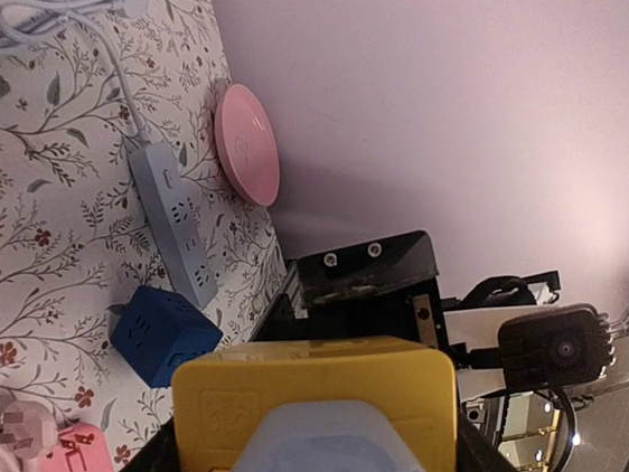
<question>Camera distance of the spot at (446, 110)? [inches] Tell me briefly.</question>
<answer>From the viewpoint of this photo, the spot at (446, 110) is 23.7 inches away.</answer>
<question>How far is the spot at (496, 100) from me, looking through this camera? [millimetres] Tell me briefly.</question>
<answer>The spot at (496, 100) is at a depth of 576 millimetres.</answer>
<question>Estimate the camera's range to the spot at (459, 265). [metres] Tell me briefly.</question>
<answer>The spot at (459, 265) sits 0.691 metres from the camera.</answer>
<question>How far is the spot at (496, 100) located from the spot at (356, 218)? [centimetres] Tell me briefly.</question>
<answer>The real-world distance between the spot at (496, 100) and the spot at (356, 218) is approximately 33.3 centimetres.</answer>
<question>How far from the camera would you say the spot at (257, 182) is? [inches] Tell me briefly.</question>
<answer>Looking through the camera, the spot at (257, 182) is about 23.7 inches away.</answer>
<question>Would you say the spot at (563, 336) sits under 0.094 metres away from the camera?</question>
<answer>No</answer>
